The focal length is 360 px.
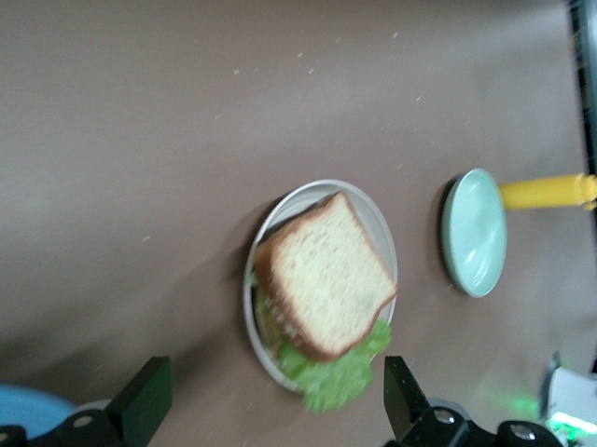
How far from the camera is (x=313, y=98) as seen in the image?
0.377 m

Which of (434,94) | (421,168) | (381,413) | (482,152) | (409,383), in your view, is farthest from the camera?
(482,152)

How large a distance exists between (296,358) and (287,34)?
30.5 cm

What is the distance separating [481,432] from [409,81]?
19.07 inches

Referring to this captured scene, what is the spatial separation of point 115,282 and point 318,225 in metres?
0.157

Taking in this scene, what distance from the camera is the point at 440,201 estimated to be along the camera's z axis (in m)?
0.546

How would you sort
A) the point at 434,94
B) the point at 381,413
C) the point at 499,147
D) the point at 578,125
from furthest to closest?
the point at 578,125
the point at 499,147
the point at 434,94
the point at 381,413

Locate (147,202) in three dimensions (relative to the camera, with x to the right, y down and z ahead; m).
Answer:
(-0.112, -0.018, 0.262)

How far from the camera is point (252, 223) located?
322 millimetres

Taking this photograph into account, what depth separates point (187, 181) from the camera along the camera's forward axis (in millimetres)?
282

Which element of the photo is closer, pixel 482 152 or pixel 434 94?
pixel 434 94

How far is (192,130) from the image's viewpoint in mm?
287

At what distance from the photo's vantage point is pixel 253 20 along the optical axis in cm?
33.0

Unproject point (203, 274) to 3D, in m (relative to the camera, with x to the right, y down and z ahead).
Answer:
(-0.078, 0.037, 0.288)

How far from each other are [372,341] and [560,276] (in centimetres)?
88.6

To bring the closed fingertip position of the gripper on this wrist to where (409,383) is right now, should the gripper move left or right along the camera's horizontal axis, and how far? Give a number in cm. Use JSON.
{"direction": "right", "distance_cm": 4.7}

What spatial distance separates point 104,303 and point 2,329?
0.053 metres

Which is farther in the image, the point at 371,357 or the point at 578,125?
the point at 578,125

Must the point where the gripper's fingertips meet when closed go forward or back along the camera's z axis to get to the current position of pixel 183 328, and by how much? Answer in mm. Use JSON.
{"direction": "forward", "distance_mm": 111}

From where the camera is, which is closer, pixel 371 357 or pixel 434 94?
pixel 371 357

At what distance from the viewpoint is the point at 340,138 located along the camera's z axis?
403mm

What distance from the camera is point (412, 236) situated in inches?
19.36

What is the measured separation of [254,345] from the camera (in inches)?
11.68

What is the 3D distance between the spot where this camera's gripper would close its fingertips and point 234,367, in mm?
157

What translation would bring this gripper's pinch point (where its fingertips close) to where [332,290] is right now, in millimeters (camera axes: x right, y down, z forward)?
(36, -10, 138)

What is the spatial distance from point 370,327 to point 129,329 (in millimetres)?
202

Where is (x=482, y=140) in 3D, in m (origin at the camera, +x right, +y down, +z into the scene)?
(0.332, -0.161, 0.659)
